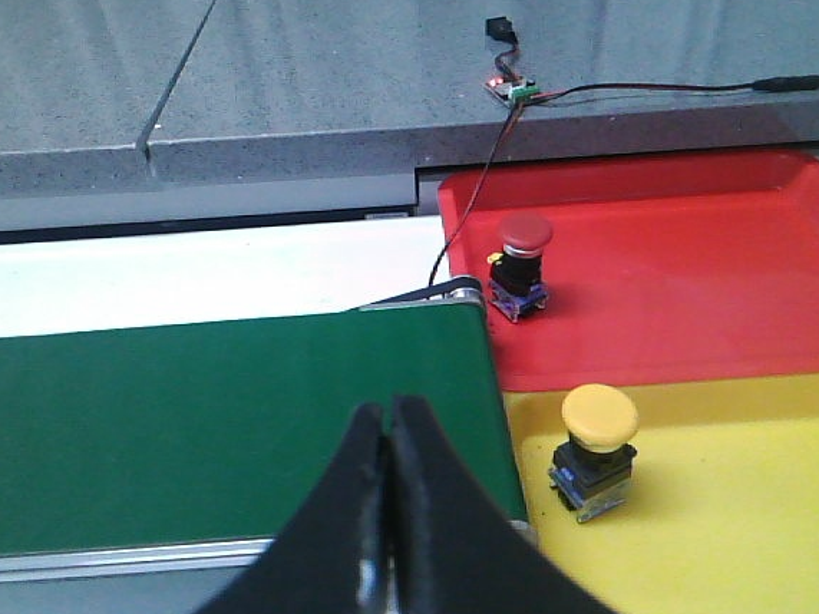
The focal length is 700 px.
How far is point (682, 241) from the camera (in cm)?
57.6
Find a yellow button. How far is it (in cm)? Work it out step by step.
Position in the image: (598, 415)
Opposite edges: (574, 390), (626, 441)
Apparent size = √((626 − 574)² + (441 − 390)²) = 73 px
Real size ≈ 3.6 cm
Depth = focal length × real size ÷ apparent size = 700 × 3.6 ÷ 73 = 34.5 cm
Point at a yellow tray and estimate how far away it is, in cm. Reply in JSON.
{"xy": [729, 530], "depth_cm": 38.3}
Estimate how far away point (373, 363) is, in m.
0.41
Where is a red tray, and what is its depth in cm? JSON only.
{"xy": [694, 266], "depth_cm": 55.3}
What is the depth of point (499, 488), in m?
0.34
